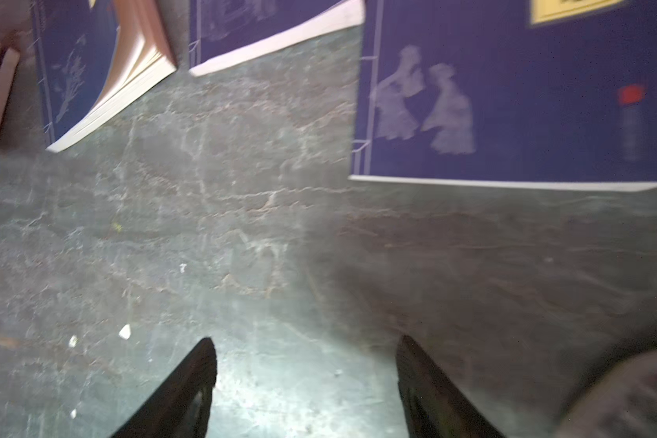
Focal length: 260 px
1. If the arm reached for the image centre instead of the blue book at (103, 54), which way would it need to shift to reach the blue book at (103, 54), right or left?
Left.
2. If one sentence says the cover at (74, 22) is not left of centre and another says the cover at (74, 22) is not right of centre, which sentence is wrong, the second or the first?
The first.
